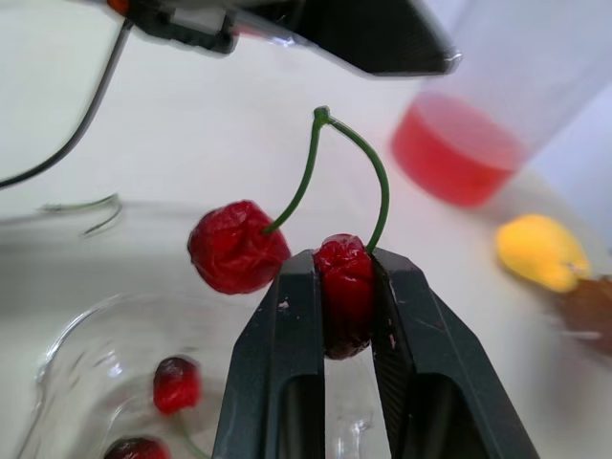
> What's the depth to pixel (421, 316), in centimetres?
Close to 6.7 centimetres.
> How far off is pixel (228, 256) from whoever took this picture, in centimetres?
The camera is 10.1 centimetres from pixel (228, 256).
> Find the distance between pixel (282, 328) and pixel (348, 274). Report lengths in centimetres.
About 2.3 centimetres.
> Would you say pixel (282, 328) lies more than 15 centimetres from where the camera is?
no
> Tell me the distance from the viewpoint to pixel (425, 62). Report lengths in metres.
I'd say 0.104 metres.
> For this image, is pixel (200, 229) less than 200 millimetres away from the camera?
yes
